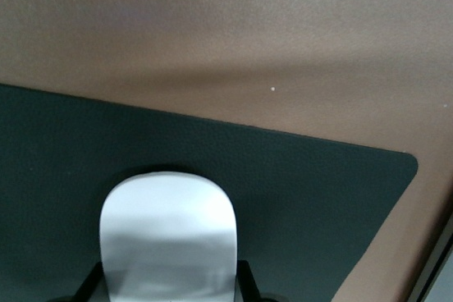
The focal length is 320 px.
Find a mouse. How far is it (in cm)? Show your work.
Location: (169, 243)
Endpoints: (101, 257), (236, 257)
Span in pixels = 236 − 101 = 135 px
Physical span ≈ 5.9 cm
Distance = focal length × physical span / span in pixels = 320 × 5.9 / 135 = 14.0 cm
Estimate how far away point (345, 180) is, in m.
0.150
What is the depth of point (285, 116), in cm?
13.1
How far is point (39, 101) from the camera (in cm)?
11.7
